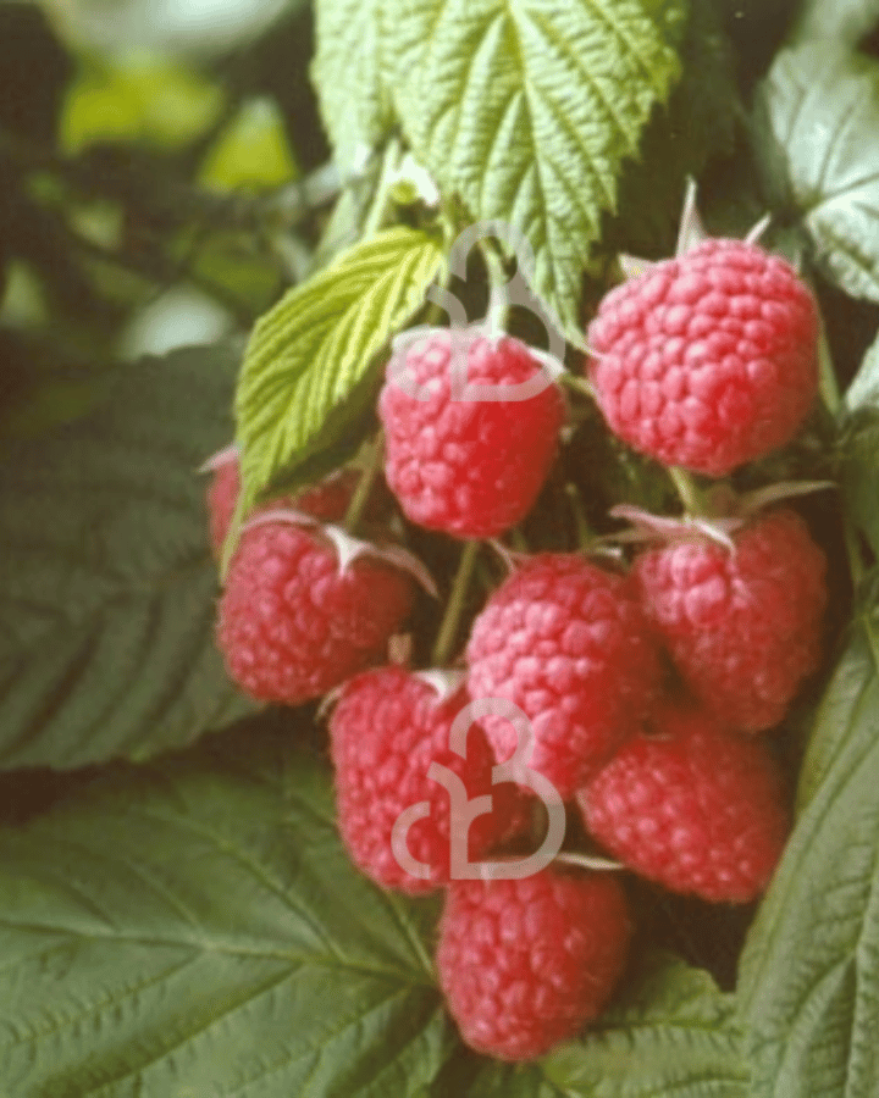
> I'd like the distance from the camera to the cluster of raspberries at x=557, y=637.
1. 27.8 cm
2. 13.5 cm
1. 27.8 cm
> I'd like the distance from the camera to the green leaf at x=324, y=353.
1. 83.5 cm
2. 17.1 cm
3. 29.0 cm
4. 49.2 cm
3. 29.0 cm
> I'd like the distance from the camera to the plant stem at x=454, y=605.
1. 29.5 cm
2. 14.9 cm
1. 29.5 cm
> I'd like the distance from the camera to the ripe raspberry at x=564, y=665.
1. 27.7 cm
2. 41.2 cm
1. 27.7 cm
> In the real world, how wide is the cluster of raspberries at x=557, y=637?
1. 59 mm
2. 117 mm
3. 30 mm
1. 59 mm
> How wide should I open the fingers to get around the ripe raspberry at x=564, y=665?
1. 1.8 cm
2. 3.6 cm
1. 1.8 cm
